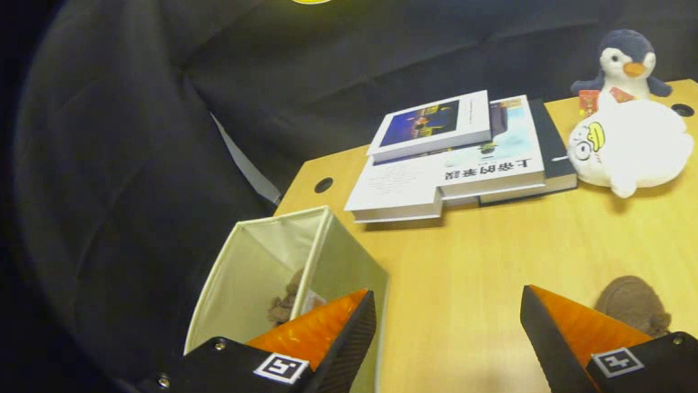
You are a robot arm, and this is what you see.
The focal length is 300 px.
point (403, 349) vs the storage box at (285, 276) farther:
the storage box at (285, 276)
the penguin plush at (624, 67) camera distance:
10.2 inches
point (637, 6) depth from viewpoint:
11.3 inches
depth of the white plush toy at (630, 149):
9.7 inches
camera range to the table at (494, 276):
13.5 inches
